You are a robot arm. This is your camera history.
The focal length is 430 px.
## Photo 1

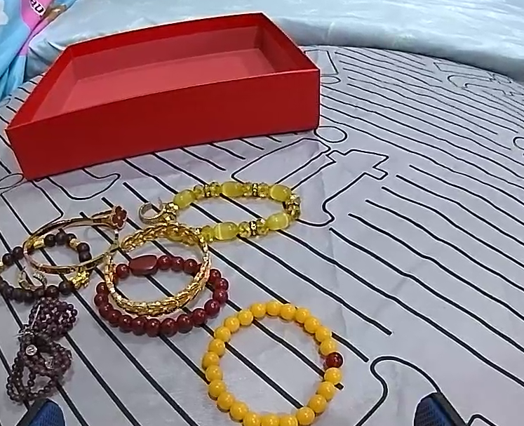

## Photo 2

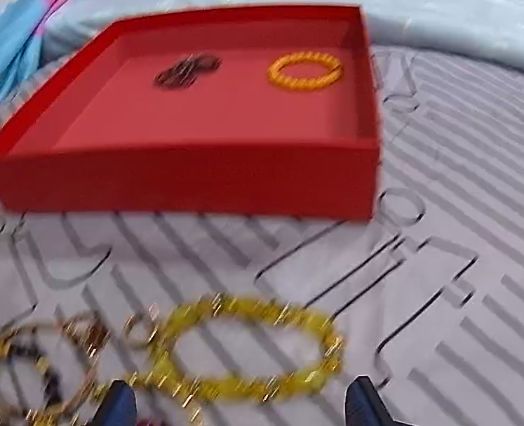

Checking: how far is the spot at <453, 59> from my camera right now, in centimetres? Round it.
about 37 cm

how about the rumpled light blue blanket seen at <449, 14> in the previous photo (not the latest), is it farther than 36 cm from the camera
yes

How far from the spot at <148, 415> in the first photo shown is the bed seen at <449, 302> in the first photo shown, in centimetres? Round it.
about 15 cm

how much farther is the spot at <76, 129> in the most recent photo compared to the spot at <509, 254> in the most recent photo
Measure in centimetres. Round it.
about 13 cm

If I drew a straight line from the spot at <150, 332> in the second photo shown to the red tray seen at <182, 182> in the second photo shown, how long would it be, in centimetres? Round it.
about 8 cm

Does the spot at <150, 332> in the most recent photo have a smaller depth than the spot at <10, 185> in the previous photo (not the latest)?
yes

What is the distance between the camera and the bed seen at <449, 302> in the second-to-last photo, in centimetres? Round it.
about 20 cm

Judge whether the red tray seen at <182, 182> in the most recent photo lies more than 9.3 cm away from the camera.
yes

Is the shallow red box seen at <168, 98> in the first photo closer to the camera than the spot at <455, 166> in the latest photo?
no

